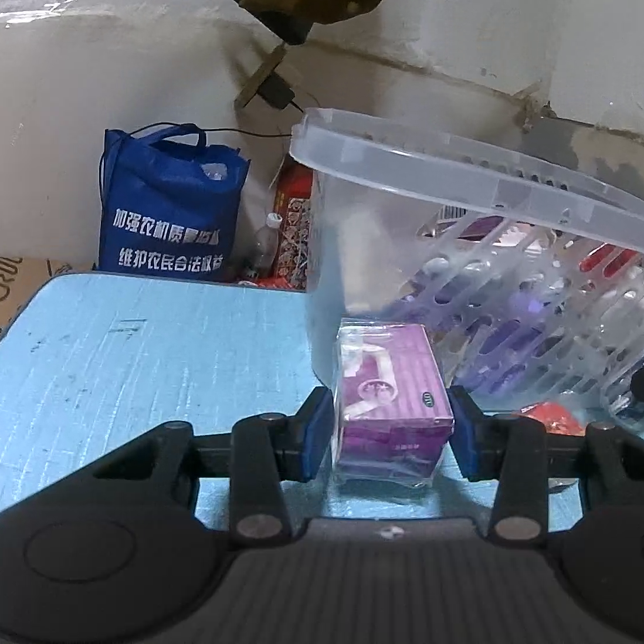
To grasp the purple box, the gripper must open about 37 mm.
The distance between the lens and the purple box is 140 mm.
The direct distance between the blue tote bag at (x=168, y=210) and the purple box at (x=391, y=398) works out to 643 mm.
Measured from the camera, the blue table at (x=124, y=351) is 208 mm away.
